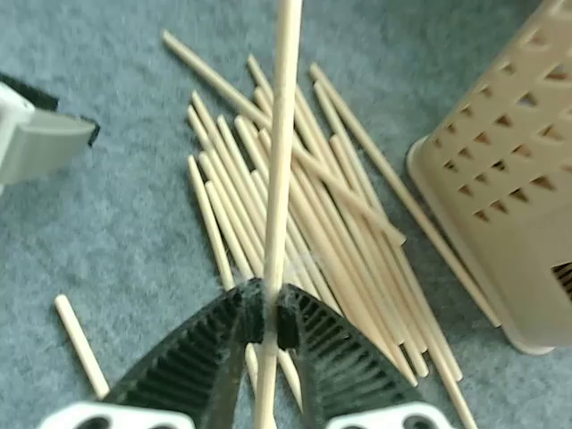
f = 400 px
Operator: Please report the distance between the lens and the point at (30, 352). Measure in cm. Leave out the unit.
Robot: 19.5
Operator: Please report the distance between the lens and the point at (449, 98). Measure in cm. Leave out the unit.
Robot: 27.7
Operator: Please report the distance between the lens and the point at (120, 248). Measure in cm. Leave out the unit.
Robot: 21.6
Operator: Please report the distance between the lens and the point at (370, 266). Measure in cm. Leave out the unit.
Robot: 23.0
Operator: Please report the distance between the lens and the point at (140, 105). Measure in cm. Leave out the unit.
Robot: 24.3
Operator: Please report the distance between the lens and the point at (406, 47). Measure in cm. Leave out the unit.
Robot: 28.4
